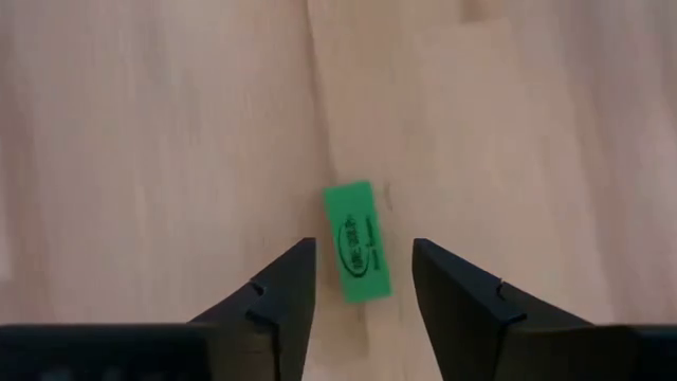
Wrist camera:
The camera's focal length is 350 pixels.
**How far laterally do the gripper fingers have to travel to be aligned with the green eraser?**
0.3 cm to the left

